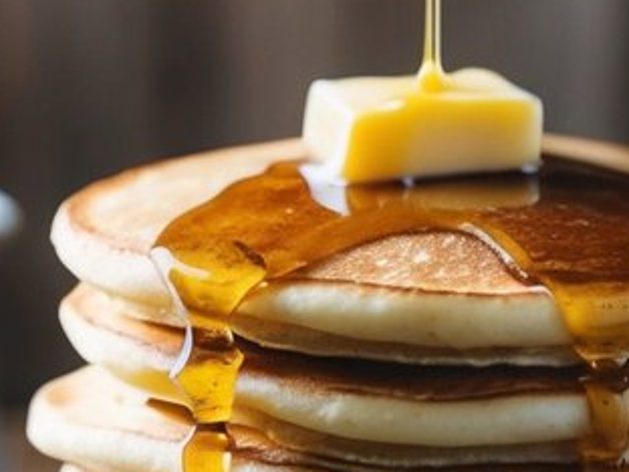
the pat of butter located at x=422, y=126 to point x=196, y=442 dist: 7.8 cm
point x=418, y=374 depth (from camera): 72.8 cm
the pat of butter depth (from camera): 77.6 cm
